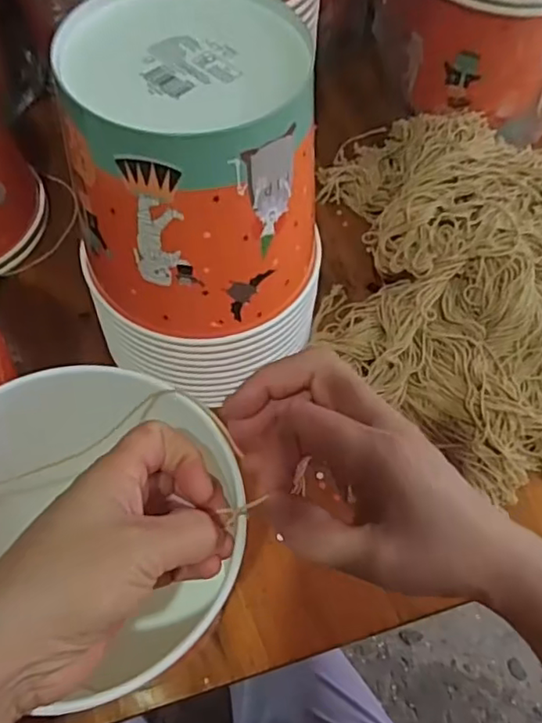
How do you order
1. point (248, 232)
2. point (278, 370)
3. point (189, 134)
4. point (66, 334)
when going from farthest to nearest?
point (66, 334) → point (248, 232) → point (189, 134) → point (278, 370)

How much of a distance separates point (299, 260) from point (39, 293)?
240mm

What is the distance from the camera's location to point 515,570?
250 millimetres

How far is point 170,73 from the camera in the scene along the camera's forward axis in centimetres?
33.9

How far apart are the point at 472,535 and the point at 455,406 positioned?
193 millimetres

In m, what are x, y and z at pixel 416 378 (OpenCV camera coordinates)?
(0.106, 0.019, 0.443)

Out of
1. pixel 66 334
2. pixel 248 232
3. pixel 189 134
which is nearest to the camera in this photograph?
pixel 189 134

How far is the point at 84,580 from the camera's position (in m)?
0.199

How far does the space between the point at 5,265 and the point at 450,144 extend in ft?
1.261

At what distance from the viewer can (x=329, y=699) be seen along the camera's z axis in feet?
1.686

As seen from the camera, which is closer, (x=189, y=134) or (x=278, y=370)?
(x=278, y=370)

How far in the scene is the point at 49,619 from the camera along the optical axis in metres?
0.190

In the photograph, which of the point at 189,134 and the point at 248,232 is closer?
the point at 189,134

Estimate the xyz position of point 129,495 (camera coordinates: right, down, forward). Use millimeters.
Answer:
(-57, 57, 236)

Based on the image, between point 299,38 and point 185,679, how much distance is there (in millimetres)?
370

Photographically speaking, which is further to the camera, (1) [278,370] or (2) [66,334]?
(2) [66,334]

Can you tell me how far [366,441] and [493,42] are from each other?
441mm

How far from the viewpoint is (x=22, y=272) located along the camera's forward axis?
525mm

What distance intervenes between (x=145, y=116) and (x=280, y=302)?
14.0 centimetres

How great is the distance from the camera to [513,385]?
1.433 feet

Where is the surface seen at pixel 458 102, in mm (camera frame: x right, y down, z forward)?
(170, -222, 596)

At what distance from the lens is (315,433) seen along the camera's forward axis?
0.813 ft

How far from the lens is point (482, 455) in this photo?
416mm
